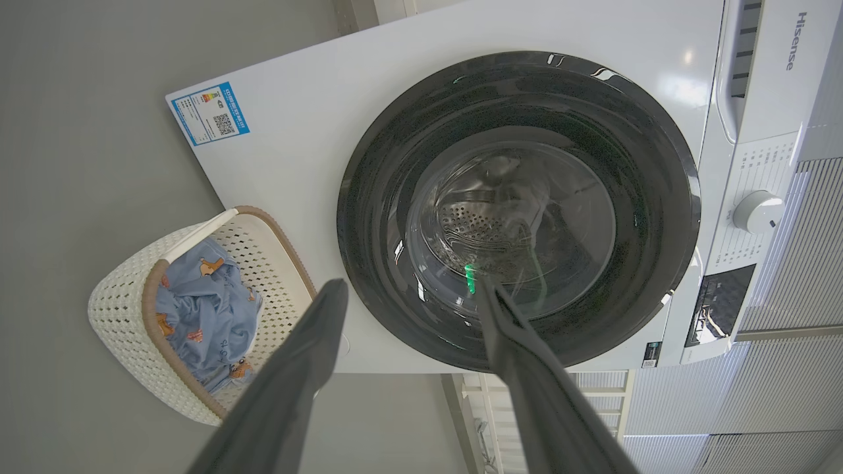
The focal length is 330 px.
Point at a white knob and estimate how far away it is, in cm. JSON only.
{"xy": [758, 210], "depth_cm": 37.4}
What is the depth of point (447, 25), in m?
0.338
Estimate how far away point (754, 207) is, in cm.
37.4
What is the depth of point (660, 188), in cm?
35.9
